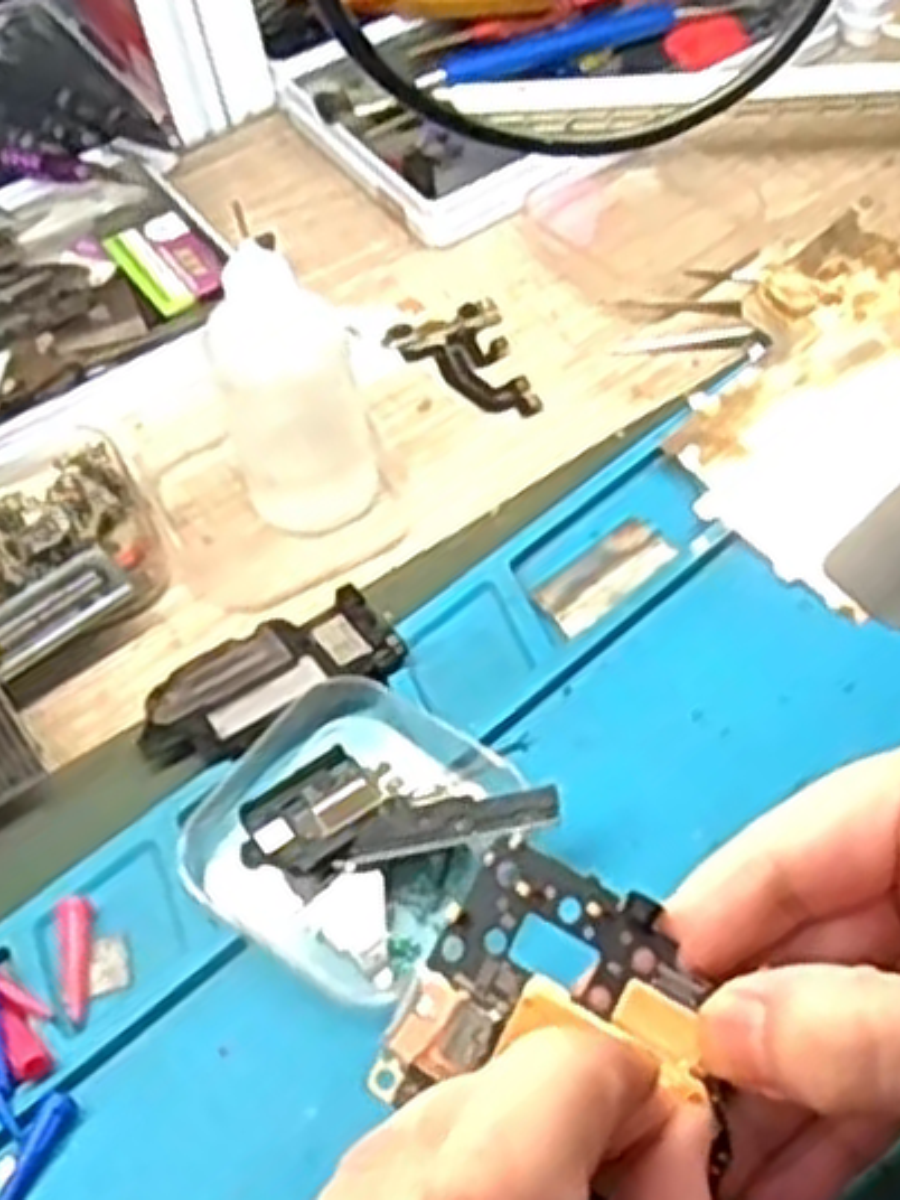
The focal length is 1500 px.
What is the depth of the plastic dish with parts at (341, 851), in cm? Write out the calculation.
Edge pixels: (452, 726), (258, 946)
Physical span: about 6.6 cm
Span in pixels = sqrt((452 - 258)^2 + (946 - 726)^2) = 293 px
Distance from the camera = focal length * physical span / span in pixels = 1500 * 6.6 / 293 = 33.8 cm
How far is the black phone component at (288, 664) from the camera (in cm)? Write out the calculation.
Edge pixels: (139, 749), (387, 619)
Physical span: about 6.9 cm
Span in pixels = sqrt((387 - 139)^2 + (749 - 619)^2) = 280 px
Distance from the camera = focal length * physical span / span in pixels = 1500 * 6.9 / 280 = 37.0 cm
